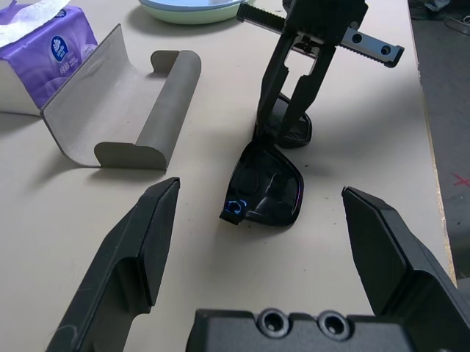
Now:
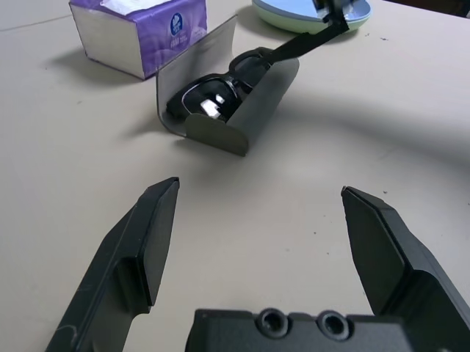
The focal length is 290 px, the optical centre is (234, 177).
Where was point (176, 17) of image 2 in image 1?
[56, 41]
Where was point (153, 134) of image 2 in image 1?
[66, 173]
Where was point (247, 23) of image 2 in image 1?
[142, 26]
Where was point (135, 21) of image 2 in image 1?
[6, 58]
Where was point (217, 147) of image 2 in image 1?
[136, 168]
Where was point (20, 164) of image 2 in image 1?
out of view
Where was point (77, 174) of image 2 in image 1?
out of view
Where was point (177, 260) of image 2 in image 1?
hidden
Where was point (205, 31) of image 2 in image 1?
[97, 46]
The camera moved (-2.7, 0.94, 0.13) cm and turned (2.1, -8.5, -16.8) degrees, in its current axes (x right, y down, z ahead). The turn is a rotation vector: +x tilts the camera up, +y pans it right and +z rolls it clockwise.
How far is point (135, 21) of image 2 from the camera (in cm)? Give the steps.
Same point in image 1: (6, 58)
Lens distortion: small
Without the rotation = (6, 58) rotated by (-2.1, 8.5, 16.8) degrees = (108, 31)
Parallax in x = 108 - 135 = -27 px
Pixels from centre = 108 - 234 = -126 px
Depth = (focal length * move right - pixels from centre * move ahead) / parallax = (290 * (-2.7) - (-126) * 0.13) / (-27) = (-783 - (-16.38)) / (-27) = -766.62 / (-27) = 28.4 cm
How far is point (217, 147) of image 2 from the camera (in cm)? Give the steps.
Same point in image 1: (136, 168)
Lens distortion: small
Without the rotation = (136, 168) rotated by (-2.1, 8.5, 16.8) degrees = (186, 158)
Parallax in x = 186 - 217 = -31 px
Pixels from centre = 186 - 234 = -48 px
Depth = (focal length * move right - pixels from centre * move ahead) / parallax = (290 * (-2.7) - (-48) * 0.13) / (-31) = (-783 - (-6.24)) / (-31) = -776.76 / (-31) = 25.1 cm
